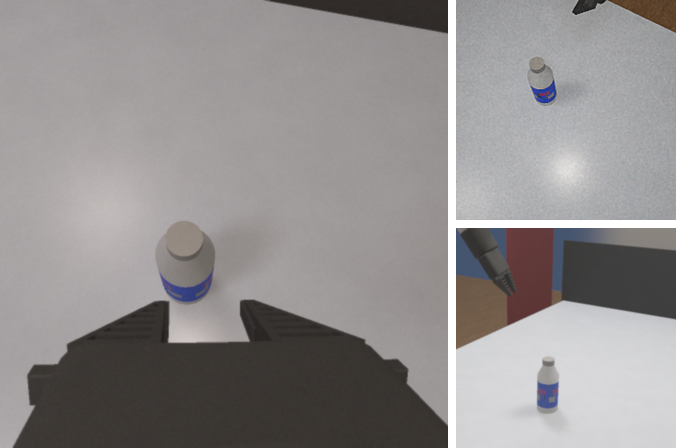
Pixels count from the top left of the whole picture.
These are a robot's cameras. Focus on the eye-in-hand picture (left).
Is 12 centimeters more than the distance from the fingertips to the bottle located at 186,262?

no

